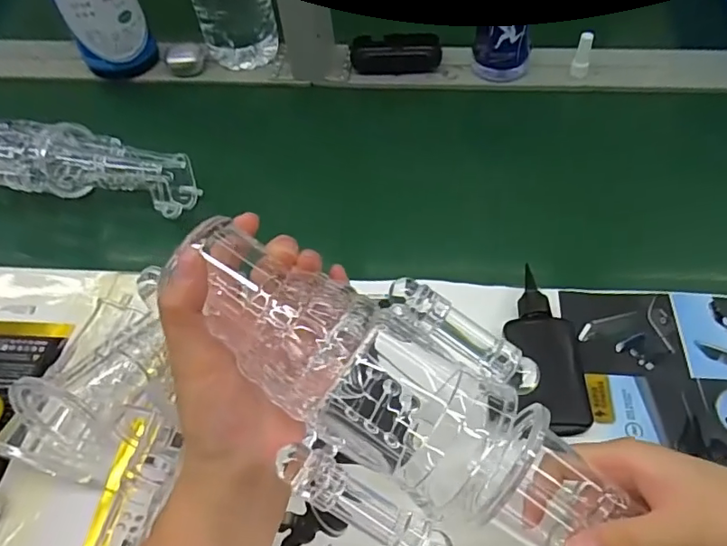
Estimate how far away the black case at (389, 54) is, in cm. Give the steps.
Edges: (349, 57), (442, 51)
Real span ≈ 11.4 cm
Span in pixels = √((442 − 349)² + (57 − 51)²) = 93 px
Focal length ≈ 530 px
Depth = focal length × real span / span in pixels = 530 × 11.4 / 93 = 65.0 cm
